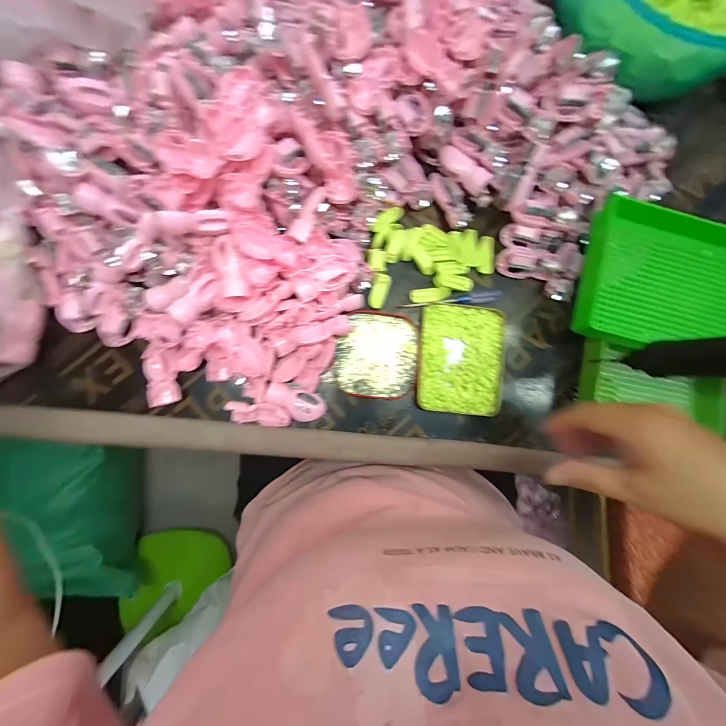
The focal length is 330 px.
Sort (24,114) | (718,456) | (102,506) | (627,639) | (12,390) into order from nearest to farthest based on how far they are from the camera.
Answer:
(627,639)
(718,456)
(24,114)
(12,390)
(102,506)

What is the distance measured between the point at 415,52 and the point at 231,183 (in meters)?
0.22

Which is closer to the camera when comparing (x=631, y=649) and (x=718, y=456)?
(x=631, y=649)

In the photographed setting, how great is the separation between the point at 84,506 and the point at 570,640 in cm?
101.5

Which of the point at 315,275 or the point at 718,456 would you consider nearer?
the point at 718,456

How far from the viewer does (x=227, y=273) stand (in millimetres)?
331

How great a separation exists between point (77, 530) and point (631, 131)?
4.159ft

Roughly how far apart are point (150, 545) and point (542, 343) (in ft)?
3.96

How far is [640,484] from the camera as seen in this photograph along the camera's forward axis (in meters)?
0.24

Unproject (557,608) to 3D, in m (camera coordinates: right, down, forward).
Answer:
(0.122, 0.155, 0.207)

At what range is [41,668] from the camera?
194 mm

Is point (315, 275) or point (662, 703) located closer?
point (662, 703)

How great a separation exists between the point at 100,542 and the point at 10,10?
0.97m

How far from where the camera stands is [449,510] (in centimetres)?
31.6

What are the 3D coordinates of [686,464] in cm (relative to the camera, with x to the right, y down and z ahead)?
(21.8, 6.9, 22.1)

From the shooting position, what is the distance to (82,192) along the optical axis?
0.32 m

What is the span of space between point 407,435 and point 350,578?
0.19m

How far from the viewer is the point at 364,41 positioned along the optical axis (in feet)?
1.03

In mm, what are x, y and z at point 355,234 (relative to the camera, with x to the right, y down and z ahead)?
(-9, -152, 387)

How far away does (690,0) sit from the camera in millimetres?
384

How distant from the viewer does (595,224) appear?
371 millimetres

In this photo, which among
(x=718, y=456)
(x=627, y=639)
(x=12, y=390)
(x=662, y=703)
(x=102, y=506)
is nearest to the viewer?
(x=662, y=703)

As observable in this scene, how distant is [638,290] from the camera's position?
0.37 meters
